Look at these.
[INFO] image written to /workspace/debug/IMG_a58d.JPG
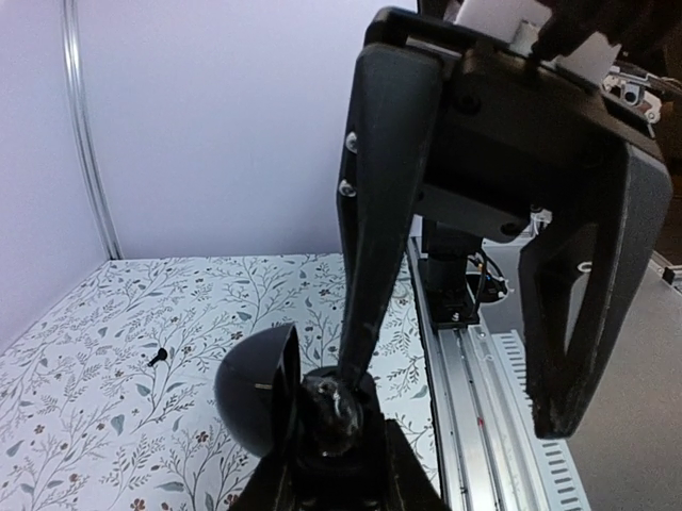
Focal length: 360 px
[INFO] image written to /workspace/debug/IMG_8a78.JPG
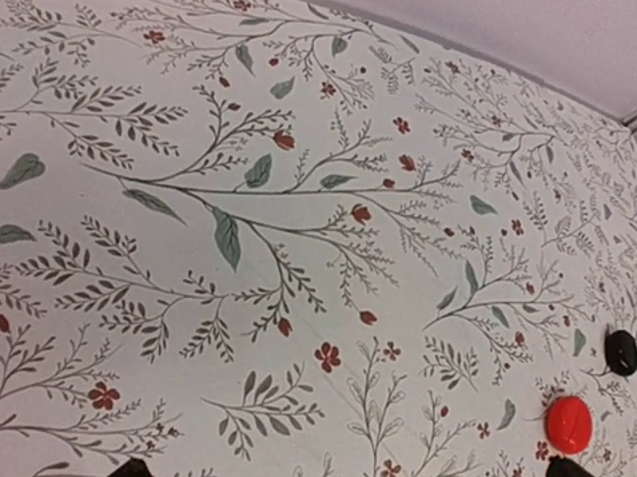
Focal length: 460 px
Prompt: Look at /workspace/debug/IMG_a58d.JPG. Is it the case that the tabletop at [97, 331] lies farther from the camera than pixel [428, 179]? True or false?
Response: true

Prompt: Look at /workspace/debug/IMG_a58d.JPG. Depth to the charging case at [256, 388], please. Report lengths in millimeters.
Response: approximately 67 mm

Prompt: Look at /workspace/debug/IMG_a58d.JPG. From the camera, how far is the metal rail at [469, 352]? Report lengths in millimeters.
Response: approximately 422 mm

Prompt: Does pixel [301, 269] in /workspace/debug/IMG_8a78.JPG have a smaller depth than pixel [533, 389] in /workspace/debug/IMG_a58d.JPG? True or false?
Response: false

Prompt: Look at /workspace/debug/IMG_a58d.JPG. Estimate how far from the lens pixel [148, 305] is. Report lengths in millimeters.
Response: approximately 580 mm

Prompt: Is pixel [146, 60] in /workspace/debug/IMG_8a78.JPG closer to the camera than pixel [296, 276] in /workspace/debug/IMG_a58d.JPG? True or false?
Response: true

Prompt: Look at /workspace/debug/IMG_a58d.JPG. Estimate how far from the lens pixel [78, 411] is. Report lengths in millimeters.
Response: approximately 350 mm

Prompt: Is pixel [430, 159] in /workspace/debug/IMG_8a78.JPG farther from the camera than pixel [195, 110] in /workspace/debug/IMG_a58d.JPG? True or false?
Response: false

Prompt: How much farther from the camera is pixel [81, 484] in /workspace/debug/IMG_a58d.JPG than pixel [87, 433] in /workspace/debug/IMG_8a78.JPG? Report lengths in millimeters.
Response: 69 mm

